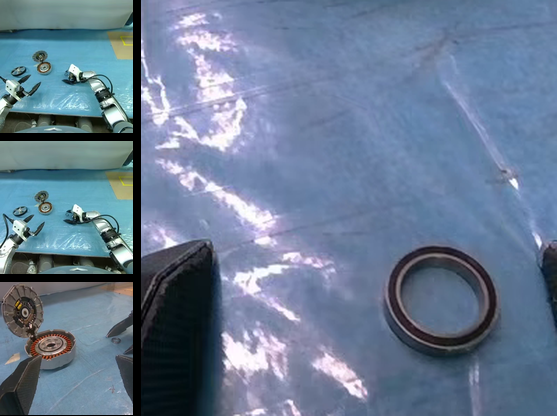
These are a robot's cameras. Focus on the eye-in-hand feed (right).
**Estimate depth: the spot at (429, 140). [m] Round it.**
It's roughly 0.13 metres from the lens.

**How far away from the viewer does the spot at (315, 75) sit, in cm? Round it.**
Maybe 14 centimetres.

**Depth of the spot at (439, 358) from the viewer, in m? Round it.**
0.10 metres or so.

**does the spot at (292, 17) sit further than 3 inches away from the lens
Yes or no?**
Yes

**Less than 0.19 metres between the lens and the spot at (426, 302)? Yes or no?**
Yes

